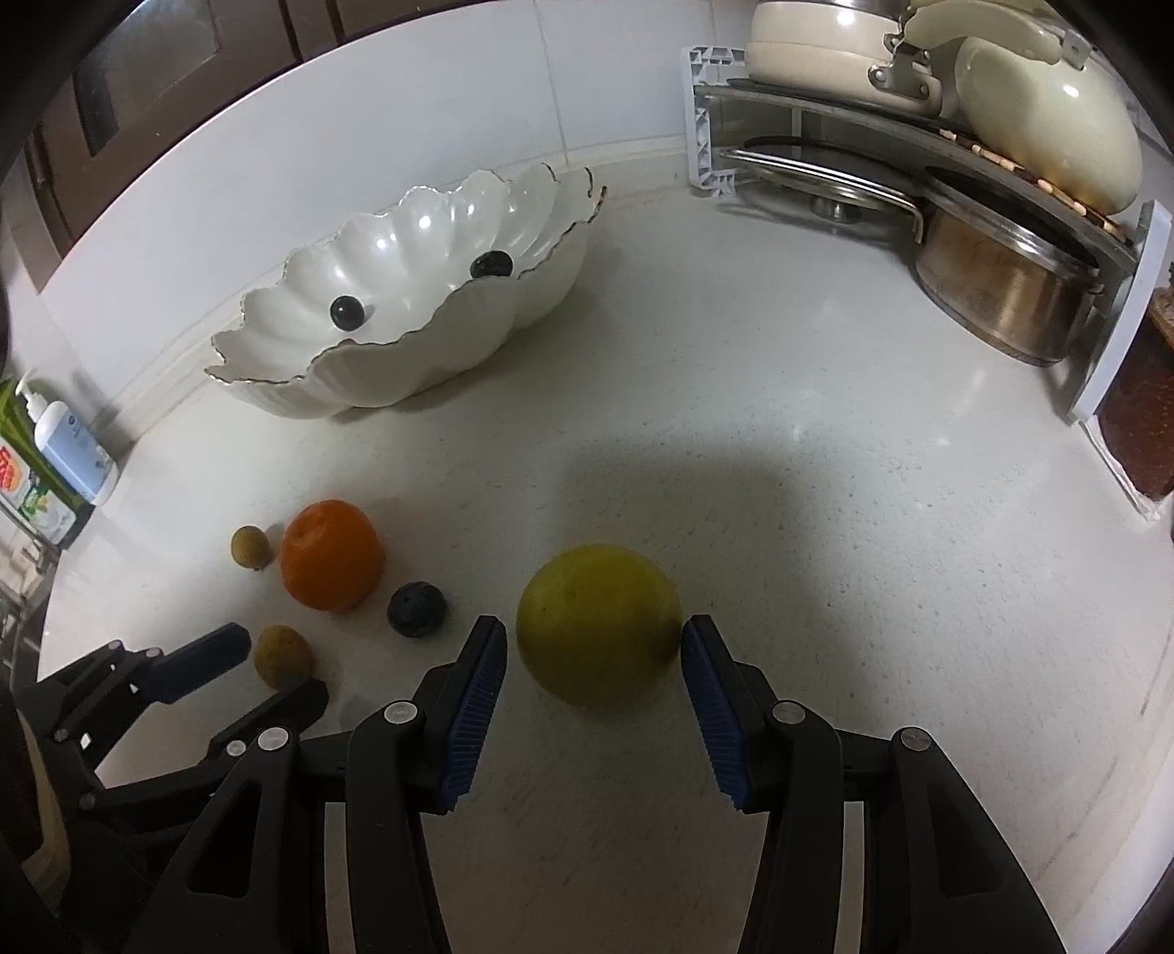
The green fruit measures 4.5 cm across.
